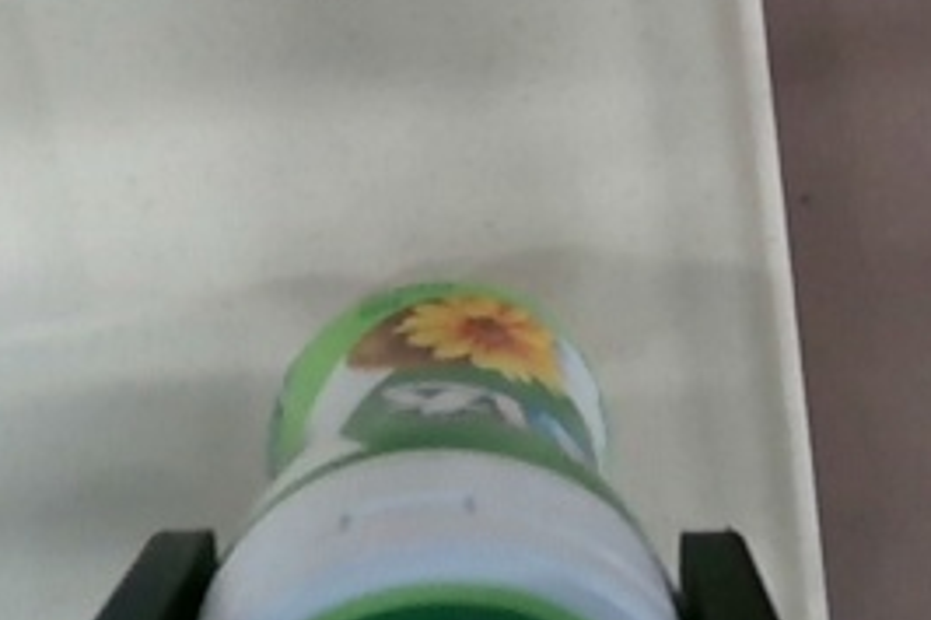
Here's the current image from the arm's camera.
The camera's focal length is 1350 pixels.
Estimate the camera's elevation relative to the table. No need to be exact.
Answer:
The camera is at 0.21 m.
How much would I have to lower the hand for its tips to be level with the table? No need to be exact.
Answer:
The tips are 0.07 m up.
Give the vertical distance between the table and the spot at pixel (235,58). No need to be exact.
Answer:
It's 0.00 m up.
